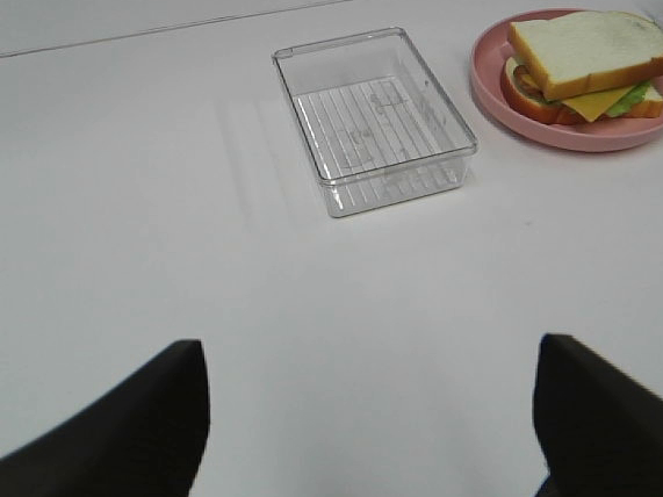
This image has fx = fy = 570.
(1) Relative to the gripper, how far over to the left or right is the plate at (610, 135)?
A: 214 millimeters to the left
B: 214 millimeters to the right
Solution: B
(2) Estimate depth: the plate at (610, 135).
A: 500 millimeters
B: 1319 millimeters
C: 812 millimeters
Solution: A
